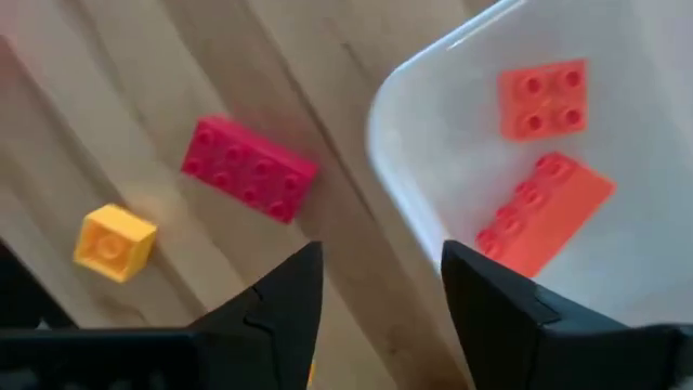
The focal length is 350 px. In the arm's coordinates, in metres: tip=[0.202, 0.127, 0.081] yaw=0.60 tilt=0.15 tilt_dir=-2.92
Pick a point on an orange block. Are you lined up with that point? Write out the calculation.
Orange block: pixel (561, 195)
Spot straight below the gripper: (394, 180)
Offset right in the picture ≈ 0.075 m
Offset up in the picture ≈ 0.004 m
Picture right, in the arm's axes = (cos(yaw), sin(yaw)) = (cos(0.60), sin(0.60)) = (0.825, 0.565)
Picture up, in the arm's axes = (-sin(yaw), cos(yaw)) = (-0.565, 0.825)
Move = offset right · picture right + offset up · picture up = 0.075 · (0.825, 0.565) + 0.004 · (-0.565, 0.825) = (0.060, 0.046) m
Goal = tip + move = (0.202, 0.127) + (0.060, 0.046) = (0.262, 0.173) m
Distance to move = √(0.060² + 0.046²) = 0.076 m
Lined up (within 0.02 m)? 0.076 ≥ 0.02, so no
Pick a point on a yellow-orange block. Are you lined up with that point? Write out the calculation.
Yellow-orange block: pixel (116, 236)
Spot straight below the gripper: (394, 180)
Offset right in the picture ≈ -0.154 m
Offset up in the picture ≈ -0.033 m
Picture right, in the arm's axes = (cos(yaw), sin(yaw)) = (cos(0.60), sin(0.60)) = (0.825, 0.565)
Picture up, in the arm's axes = (-sin(yaw), cos(yaw)) = (-0.565, 0.825)
Move = offset right · picture right + offset up · picture up = -0.154 · (0.825, 0.565) + (-0.033) · (-0.565, 0.825) = (-0.108, -0.114) m
Goal = tip + move = (0.202, 0.127) + (-0.108, -0.114) = (0.094, 0.013) m
Distance to move = √((-0.108)² + (-0.114)²) = 0.157 m
Lined up (within 0.02 m)? 0.157 ≥ 0.02, so no
